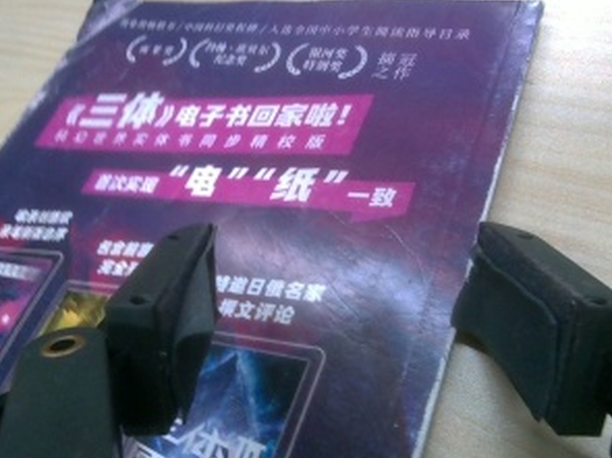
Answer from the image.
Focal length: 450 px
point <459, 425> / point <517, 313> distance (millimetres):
33
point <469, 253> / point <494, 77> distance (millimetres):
64
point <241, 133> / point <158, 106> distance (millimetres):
42
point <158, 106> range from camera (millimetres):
168
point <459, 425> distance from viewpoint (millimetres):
96
